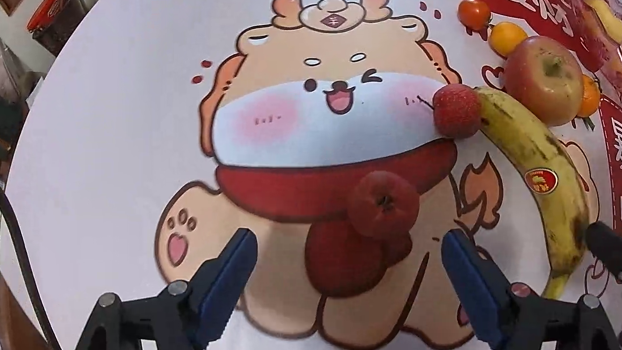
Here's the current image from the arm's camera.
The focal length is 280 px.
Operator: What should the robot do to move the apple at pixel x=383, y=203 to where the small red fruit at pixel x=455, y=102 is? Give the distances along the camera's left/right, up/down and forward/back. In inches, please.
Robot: right: 1.7 in, up: 2.0 in, forward: 0.8 in
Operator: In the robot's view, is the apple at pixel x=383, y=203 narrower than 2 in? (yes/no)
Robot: yes
